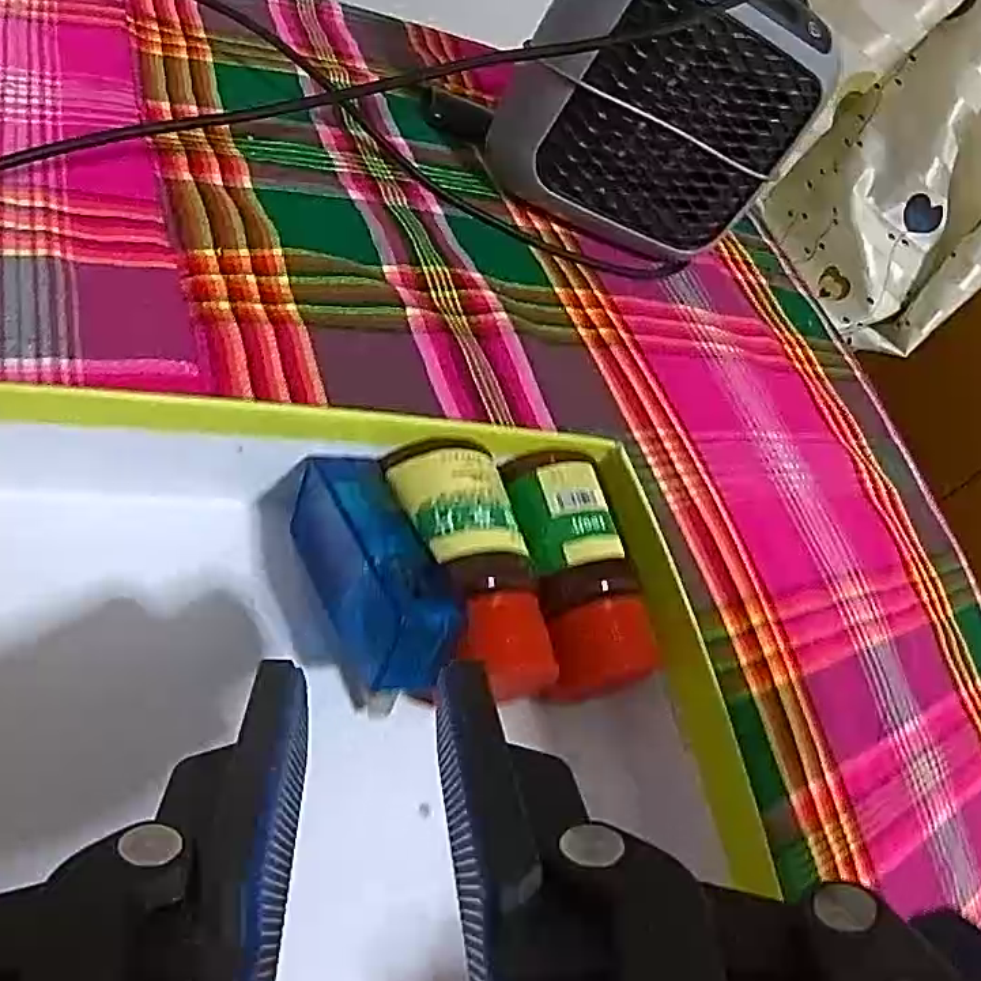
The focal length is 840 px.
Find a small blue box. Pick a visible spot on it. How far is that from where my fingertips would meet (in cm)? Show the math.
Where the fingertips would meet: pixel (374, 681), depth ≈ 13.1 cm
Small blue box: pixel (388, 600), depth ≈ 15.4 cm
Ahead = object depth - fingertip depth = 15.4 - 13.1 = 2.3 cm
Right of the fingertips ≈ 0.3 cm
Down from the fingertips ≈ -0.9 cm
Distance = sqrt(ahead^2 + right^2 + down^2) = sqrt(2.3^2 + 0.3^2 + (-0.9)^2) = 2.5 cm
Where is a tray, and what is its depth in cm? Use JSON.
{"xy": [26, 600], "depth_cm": 15.5}
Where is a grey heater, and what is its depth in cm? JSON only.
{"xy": [645, 146], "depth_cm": 29.0}
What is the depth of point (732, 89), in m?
0.273
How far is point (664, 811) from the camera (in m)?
0.184
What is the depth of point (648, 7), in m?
0.250
